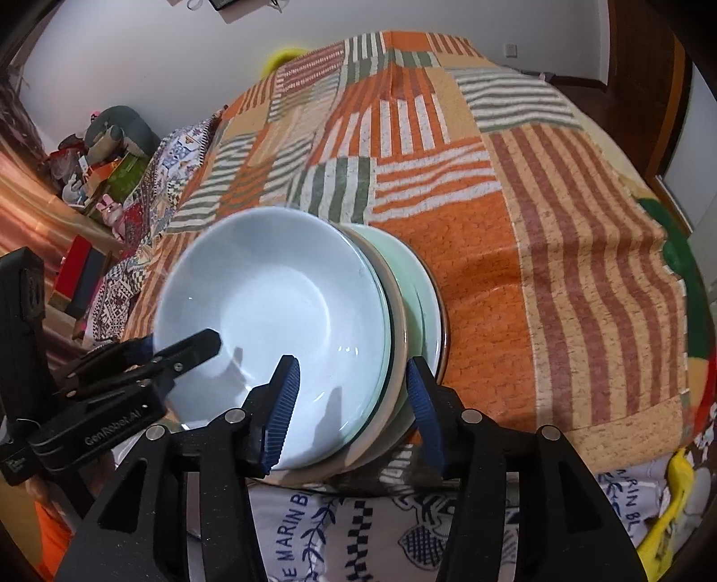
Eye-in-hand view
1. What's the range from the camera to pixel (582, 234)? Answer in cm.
About 13.0 cm.
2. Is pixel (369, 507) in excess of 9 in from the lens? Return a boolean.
False
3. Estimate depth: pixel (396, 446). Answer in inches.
About 5.5 in.
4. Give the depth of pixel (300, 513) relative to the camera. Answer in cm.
About 13.1 cm.
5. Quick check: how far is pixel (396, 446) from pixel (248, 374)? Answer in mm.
About 106 mm.
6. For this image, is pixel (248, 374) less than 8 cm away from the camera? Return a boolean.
False
